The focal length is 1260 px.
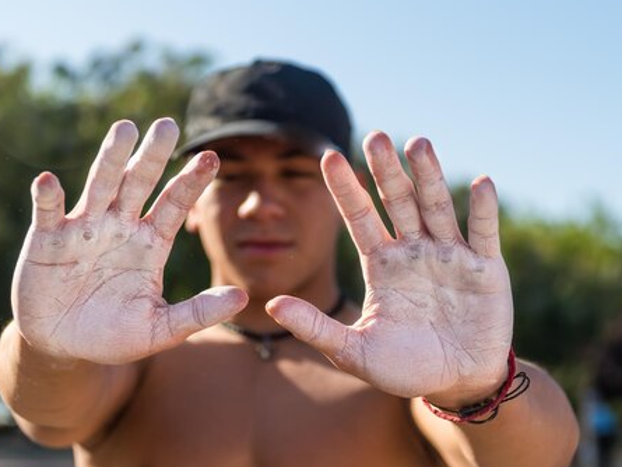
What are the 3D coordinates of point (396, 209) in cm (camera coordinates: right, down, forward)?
(13, -4, 188)

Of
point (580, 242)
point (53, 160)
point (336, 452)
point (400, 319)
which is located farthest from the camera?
point (580, 242)

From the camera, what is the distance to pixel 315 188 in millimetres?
2357

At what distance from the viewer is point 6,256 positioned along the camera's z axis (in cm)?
1688

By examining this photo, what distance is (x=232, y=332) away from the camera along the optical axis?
2.44 meters

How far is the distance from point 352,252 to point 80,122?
4.09 metres

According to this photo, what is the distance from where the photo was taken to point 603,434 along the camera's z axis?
2123cm

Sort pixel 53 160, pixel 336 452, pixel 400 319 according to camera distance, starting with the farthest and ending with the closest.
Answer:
pixel 53 160 → pixel 336 452 → pixel 400 319

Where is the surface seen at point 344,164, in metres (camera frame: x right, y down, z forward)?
(0.05, -0.10, 1.84)

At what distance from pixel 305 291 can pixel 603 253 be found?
34.6 m

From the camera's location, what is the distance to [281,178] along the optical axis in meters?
2.35

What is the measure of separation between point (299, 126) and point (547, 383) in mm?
658

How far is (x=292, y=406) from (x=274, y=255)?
277 millimetres

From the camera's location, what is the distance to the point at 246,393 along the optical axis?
2326 mm

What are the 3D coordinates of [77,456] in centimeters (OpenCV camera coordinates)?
(-45, 43, 245)

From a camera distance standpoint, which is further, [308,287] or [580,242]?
[580,242]

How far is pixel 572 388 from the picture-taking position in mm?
30664

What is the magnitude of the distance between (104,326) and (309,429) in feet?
1.99

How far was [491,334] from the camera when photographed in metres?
1.83

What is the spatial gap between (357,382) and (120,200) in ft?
2.16

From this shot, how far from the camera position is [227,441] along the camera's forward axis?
7.47 feet

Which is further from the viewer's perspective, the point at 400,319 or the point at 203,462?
the point at 203,462
